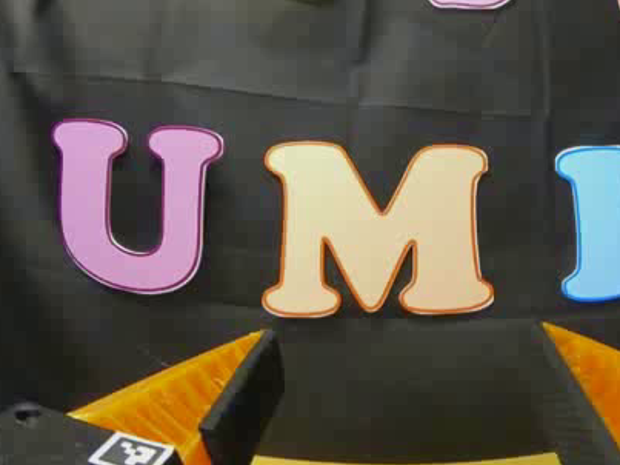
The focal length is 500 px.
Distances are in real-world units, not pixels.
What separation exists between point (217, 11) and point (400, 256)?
553 mm

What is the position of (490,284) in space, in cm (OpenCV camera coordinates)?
(27.0, 9.9, 72.4)

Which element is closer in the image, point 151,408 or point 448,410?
point 151,408

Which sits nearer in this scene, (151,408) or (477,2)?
(151,408)

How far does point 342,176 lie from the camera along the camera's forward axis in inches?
28.92

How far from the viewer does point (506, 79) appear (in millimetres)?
737

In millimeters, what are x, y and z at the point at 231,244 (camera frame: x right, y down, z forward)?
(-119, 23, 748)

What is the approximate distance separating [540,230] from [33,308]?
2.924 ft

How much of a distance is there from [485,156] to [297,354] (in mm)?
462

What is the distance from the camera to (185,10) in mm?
759

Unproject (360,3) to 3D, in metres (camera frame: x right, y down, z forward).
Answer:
(0.077, -0.439, 0.752)

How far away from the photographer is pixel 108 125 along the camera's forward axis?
2.461ft

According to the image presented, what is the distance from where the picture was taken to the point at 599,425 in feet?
0.294

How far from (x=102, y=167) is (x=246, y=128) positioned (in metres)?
0.254

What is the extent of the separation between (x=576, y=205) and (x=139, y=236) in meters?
0.706

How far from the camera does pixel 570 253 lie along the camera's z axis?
2.352 feet

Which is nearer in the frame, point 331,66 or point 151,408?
point 151,408

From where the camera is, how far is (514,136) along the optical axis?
736mm

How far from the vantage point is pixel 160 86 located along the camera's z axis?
75.4cm

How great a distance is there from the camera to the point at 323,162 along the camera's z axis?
0.736 meters

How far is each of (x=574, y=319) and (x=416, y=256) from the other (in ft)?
0.957
